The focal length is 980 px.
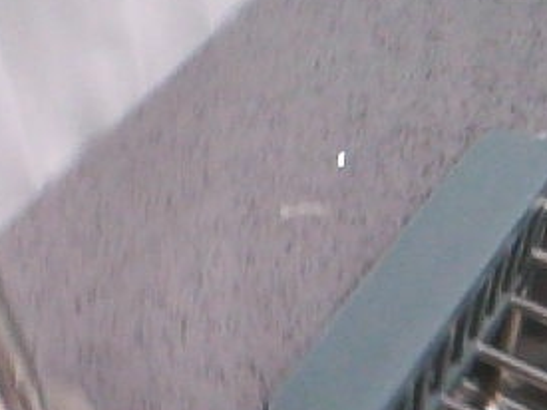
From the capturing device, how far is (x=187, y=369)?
38.5 cm

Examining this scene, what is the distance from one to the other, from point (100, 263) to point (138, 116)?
0.331 ft

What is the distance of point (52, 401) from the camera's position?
0.854 ft

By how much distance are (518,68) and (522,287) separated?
11.6 cm

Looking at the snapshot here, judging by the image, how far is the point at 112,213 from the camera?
44.8 cm

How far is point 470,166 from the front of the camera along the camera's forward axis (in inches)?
17.61

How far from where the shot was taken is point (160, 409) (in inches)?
14.64

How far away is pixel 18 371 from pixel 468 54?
35.0cm

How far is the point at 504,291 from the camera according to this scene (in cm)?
43.7

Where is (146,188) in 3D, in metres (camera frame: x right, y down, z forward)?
(-0.060, -0.008, 0.460)

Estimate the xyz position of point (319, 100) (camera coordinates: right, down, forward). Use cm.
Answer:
(2.2, -5.1, 49.7)

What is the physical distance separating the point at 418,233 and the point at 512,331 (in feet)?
0.27

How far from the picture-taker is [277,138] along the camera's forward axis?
0.48m

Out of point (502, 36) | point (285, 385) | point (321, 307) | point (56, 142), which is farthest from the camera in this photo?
point (502, 36)

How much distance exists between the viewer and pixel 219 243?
0.43 m

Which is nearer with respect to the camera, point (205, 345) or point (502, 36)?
point (205, 345)

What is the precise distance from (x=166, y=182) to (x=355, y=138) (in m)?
0.09

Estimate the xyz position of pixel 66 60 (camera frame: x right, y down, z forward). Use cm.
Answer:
(-9.2, -6.5, 43.6)

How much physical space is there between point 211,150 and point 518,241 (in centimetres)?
14.4

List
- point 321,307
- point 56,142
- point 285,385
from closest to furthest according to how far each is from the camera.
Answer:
point 285,385, point 321,307, point 56,142

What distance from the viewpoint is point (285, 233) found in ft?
1.43

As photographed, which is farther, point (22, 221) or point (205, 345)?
point (22, 221)

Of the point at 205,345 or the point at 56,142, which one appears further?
the point at 56,142
